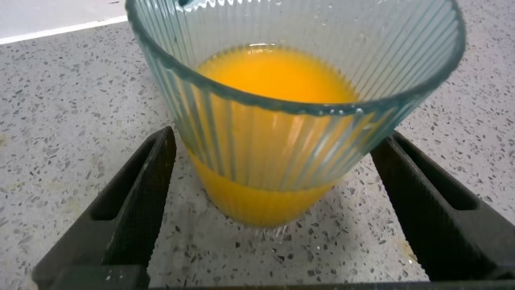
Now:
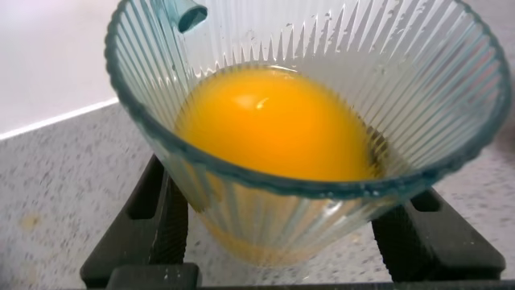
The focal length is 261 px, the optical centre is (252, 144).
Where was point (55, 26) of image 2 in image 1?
out of view
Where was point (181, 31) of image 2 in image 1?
out of view
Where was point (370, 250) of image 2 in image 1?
hidden
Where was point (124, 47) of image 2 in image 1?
out of view
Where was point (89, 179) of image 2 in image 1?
[74, 99]
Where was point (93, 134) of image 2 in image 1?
[83, 53]
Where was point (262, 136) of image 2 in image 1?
out of view
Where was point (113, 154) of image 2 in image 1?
[106, 75]
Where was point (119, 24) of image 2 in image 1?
out of view
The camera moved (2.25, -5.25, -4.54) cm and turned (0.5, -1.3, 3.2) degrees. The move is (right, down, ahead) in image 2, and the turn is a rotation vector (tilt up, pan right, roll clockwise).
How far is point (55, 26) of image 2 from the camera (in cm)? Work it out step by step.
In image 1: out of view, so can't triangulate
Depth ~ 19.9 cm
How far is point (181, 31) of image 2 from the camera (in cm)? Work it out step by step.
In image 1: out of view, so can't triangulate
Depth ~ 9.2 cm
